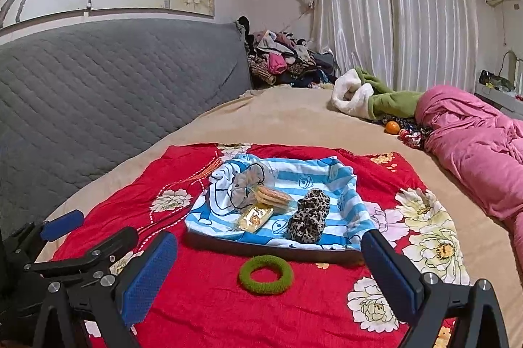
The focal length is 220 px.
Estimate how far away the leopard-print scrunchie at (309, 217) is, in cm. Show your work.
Actual size ≈ 5.3 cm
Edges: (296, 211), (325, 222)
Size in the image = sqrt((325 - 296)^2 + (222 - 211)^2) = 31 px
Depth = focal length * actual size / size in the image = 220 * 5.3 / 31 = 37.6 cm
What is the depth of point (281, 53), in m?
1.819
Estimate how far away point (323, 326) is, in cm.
23.4
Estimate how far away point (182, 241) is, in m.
0.385
